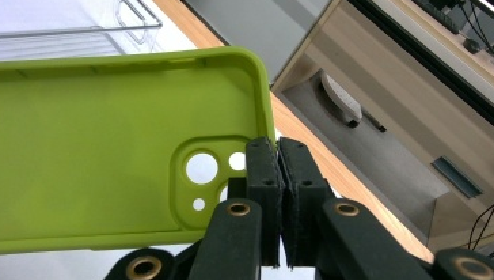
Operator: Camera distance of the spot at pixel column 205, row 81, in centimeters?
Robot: About 10.9 centimeters.
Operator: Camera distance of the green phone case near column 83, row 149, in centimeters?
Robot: About 10.0 centimeters.
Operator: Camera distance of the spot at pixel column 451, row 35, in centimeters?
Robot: About 119.5 centimeters.
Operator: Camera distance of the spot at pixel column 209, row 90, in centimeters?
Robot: About 10.8 centimeters.
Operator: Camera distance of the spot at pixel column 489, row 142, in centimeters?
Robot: About 113.5 centimeters.
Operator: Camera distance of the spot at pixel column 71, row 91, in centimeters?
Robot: About 10.7 centimeters.
